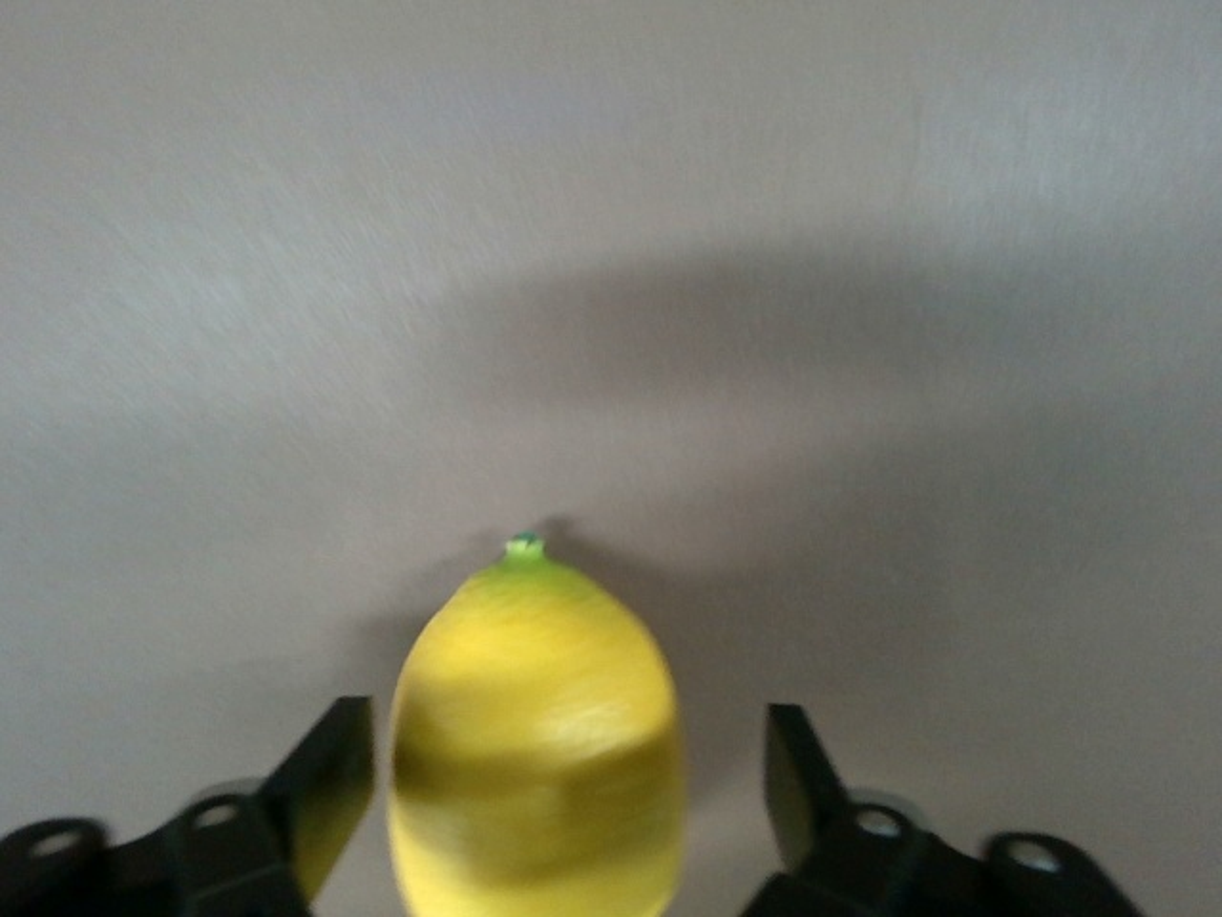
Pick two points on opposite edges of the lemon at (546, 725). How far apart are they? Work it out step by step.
Real size ~ 5.9 cm
Edge pixels: (394, 725), (676, 725)
Size in pixels = 676 - 394 = 282 px
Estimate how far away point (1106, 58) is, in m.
0.160
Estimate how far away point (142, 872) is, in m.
0.101
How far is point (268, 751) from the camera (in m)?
0.186
